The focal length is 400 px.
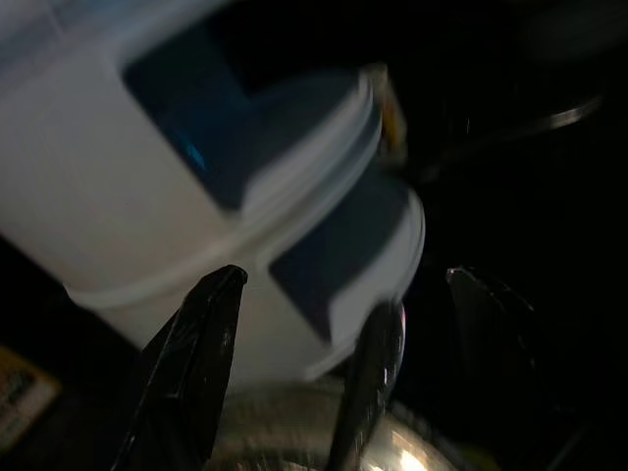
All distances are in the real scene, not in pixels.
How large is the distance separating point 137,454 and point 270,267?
136 mm

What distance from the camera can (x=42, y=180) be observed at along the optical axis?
0.506ft

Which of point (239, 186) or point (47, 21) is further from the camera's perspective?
point (239, 186)

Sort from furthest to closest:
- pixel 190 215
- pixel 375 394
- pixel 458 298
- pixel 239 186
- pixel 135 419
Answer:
pixel 239 186 > pixel 190 215 > pixel 375 394 > pixel 458 298 > pixel 135 419

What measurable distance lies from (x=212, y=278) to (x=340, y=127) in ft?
0.461

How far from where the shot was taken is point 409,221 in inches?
11.40

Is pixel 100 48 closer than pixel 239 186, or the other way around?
pixel 100 48

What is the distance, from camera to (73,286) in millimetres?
196

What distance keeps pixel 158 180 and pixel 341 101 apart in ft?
0.413

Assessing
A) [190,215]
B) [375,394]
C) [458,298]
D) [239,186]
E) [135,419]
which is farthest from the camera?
[239,186]

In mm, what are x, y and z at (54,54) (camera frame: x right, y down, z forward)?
(-89, -60, 134)

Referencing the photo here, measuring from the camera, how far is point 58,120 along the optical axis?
0.467ft

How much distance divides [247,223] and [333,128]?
2.91 inches

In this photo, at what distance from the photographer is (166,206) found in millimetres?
164

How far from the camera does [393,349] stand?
0.424ft

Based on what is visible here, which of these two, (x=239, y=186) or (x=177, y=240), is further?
(x=239, y=186)

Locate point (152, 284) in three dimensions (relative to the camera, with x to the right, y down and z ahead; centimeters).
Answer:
(-7.6, 2.4, 18.3)

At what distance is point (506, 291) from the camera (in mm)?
86

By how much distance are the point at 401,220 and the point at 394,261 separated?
0.042 m

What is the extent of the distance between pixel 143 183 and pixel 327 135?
0.096 metres

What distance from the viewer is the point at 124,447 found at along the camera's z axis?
0.190ft

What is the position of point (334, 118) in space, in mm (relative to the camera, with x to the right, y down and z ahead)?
(9, -64, 225)

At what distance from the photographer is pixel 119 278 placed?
7.23 inches
